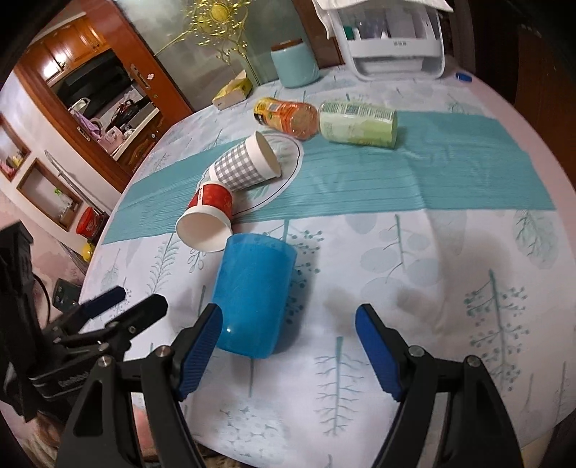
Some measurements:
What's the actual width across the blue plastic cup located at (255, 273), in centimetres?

6.4 cm

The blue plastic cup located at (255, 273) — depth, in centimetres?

17.9 cm

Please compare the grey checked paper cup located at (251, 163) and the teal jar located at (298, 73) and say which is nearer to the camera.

the grey checked paper cup

